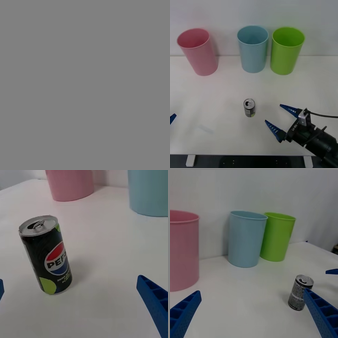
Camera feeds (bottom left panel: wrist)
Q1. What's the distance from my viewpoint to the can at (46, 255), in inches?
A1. 8.8in.

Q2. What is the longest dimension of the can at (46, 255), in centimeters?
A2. 11.2cm.

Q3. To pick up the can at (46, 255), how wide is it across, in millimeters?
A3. 49mm.

